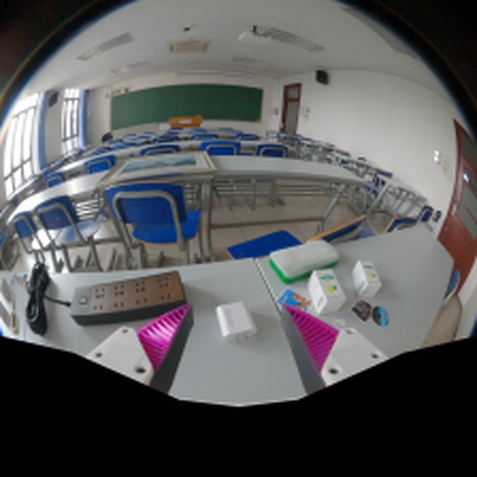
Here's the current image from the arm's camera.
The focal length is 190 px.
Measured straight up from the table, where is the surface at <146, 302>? It's 3.2 cm up.
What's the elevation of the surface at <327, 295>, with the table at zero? It's 4.4 cm up.
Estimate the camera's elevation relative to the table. The camera is at 27.3 cm.
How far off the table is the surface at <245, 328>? Its height is 2.4 cm.
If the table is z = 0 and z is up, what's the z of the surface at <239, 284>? It's 0.0 cm up.
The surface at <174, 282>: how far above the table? Its height is 3.2 cm.
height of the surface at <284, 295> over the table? It's 0.0 cm up.
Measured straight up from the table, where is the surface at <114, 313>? It's 2.8 cm up.
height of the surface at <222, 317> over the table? Its height is 2.4 cm.
